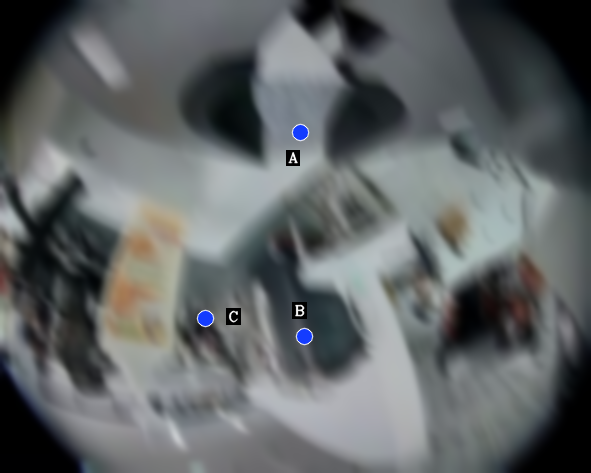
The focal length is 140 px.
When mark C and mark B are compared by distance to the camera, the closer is mark B.
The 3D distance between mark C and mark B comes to 329.6 cm.
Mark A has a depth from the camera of 15.9 cm.
